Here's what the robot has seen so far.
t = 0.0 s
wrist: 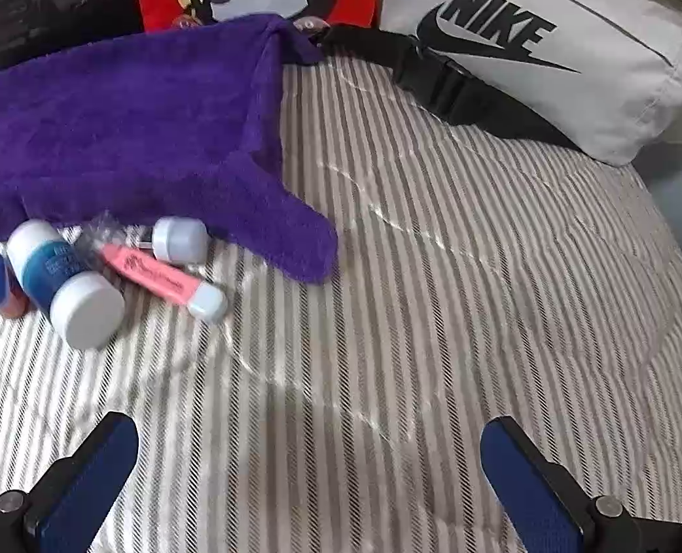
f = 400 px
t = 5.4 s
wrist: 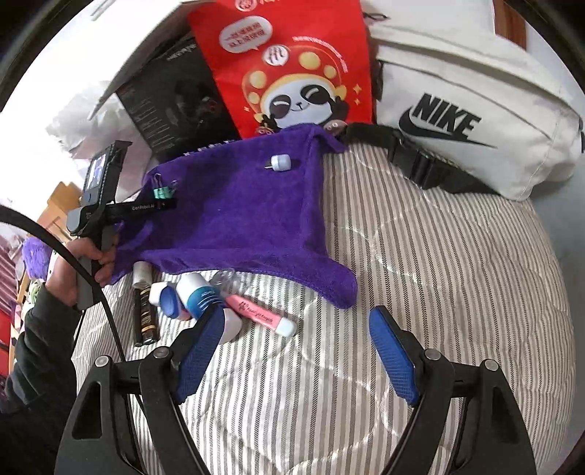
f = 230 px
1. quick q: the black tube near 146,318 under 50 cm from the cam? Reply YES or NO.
YES
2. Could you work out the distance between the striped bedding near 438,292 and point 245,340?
19.0 cm
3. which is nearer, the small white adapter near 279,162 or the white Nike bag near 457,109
the white Nike bag
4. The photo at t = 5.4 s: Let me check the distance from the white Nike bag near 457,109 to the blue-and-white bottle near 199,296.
35.5 cm
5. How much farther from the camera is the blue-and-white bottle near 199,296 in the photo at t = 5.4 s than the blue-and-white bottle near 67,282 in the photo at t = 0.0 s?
4.6 cm
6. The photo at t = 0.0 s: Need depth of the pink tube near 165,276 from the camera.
18.0 cm
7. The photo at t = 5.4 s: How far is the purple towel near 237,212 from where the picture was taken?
28.3 cm
